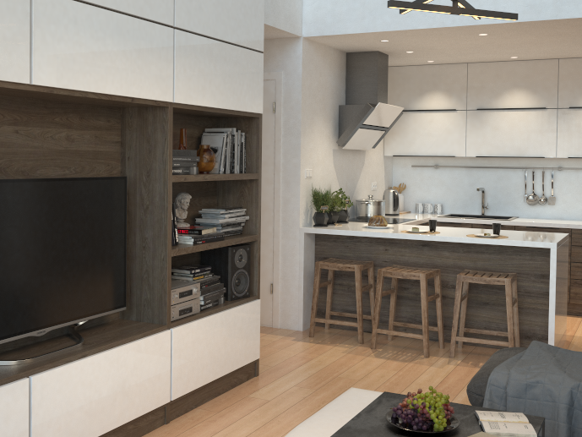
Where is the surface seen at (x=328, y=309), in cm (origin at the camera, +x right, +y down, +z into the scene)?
(31, 75, 625)

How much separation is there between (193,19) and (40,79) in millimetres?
1207

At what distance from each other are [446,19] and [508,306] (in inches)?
83.4

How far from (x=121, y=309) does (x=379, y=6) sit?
321cm

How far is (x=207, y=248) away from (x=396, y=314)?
2.32 metres

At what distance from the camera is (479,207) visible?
7891 mm

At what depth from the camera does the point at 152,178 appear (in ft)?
12.9

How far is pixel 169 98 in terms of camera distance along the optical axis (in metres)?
3.82

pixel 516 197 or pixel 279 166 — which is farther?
pixel 516 197

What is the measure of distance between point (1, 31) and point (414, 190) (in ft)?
19.4

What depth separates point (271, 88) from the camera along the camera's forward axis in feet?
20.3

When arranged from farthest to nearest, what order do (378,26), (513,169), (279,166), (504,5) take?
(513,169)
(279,166)
(378,26)
(504,5)

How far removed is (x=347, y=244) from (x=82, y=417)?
3252mm

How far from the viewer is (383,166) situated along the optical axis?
800 cm

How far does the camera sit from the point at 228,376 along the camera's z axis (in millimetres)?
4574

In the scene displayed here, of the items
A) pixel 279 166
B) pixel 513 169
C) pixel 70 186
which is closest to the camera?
pixel 70 186

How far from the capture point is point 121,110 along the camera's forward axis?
3992mm

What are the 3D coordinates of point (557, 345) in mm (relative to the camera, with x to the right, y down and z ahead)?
(1915, 909, 5508)

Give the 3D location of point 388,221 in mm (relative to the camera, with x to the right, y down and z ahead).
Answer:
(886, 21, 6884)

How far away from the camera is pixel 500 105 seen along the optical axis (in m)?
7.41

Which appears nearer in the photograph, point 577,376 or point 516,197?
point 577,376

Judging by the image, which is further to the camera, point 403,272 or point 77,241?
point 403,272

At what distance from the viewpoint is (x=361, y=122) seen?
21.6 feet
